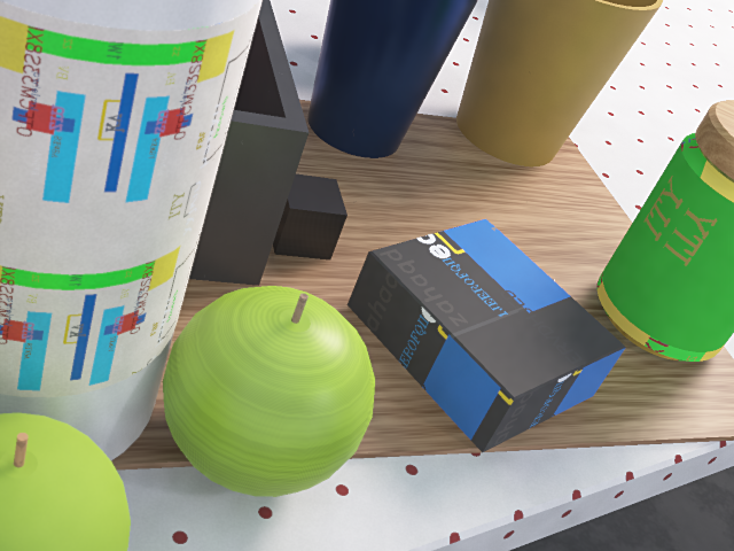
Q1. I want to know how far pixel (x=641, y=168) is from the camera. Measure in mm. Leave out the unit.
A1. 592

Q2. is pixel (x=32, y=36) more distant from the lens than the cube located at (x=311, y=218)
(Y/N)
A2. N

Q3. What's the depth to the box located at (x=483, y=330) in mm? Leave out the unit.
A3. 369

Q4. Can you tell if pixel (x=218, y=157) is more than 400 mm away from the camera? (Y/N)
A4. N

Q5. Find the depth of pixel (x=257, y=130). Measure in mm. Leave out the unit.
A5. 346

